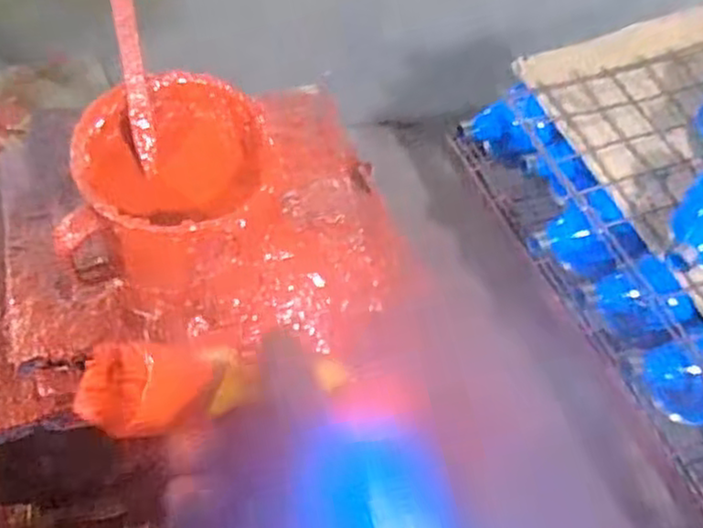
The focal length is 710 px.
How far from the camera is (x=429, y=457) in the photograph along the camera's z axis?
0.540m

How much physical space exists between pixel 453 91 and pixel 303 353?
720 millimetres

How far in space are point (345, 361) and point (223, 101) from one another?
206mm

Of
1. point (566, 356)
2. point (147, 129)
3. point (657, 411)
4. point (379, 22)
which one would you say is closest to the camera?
point (147, 129)

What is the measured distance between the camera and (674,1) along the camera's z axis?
126.9cm

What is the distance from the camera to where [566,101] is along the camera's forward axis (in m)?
0.794

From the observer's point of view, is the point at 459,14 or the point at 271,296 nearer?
the point at 271,296

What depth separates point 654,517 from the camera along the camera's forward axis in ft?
2.578

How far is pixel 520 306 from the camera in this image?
87.7 cm

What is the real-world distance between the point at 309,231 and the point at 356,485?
0.182m

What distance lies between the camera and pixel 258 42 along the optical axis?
1234 mm

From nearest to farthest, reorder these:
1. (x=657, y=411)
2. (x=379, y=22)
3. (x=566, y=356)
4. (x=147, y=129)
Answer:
1. (x=147, y=129)
2. (x=657, y=411)
3. (x=566, y=356)
4. (x=379, y=22)

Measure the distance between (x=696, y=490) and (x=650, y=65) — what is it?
1.487 feet

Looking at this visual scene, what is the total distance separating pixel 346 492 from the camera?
0.499 metres

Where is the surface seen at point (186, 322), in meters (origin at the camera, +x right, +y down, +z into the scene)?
(-0.116, 0.041, 0.488)

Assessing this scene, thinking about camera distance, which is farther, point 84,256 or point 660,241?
point 660,241

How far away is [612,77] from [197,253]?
56.6cm

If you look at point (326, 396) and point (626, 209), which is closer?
point (326, 396)

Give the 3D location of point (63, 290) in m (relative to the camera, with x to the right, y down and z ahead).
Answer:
(-0.210, 0.019, 0.497)

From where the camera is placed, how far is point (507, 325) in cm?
86.9

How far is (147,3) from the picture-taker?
1.132 meters

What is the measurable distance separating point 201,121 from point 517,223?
17.12 inches

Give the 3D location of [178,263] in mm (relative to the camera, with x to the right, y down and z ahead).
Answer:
(-117, -1, 468)
